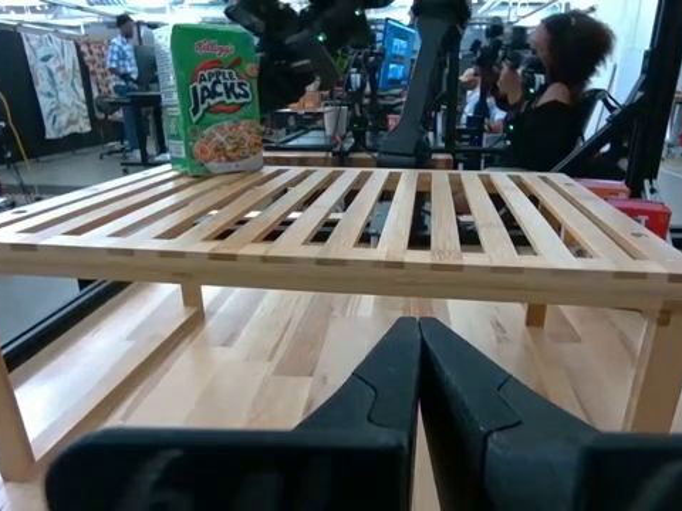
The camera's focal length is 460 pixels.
How far is the shelf seen at (x=350, y=213) from where the picture was taken?
=> Close to 287mm.
depth from camera for pixel (x=172, y=256)
=> Somewhere near 235mm.
Can you tell how far pixel (x=632, y=280) is from the camera?
=> Maybe 196mm.
what is distance of pixel (x=533, y=260) to the camera
=> Somewhere near 209mm.
Tell me the distance from the viewpoint to pixel (x=321, y=215).
=> Approximately 288mm.
